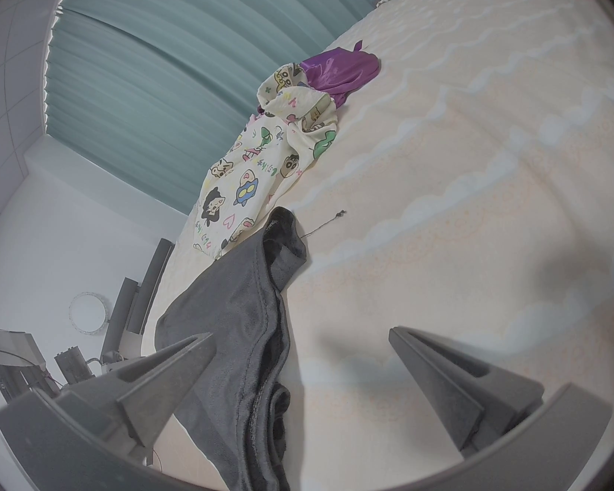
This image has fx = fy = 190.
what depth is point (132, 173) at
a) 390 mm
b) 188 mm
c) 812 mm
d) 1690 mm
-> d
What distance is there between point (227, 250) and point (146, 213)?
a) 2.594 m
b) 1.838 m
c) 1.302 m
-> a
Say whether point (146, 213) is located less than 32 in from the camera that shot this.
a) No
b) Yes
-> a
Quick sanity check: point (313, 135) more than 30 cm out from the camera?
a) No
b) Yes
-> a
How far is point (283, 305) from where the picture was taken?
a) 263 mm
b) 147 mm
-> b
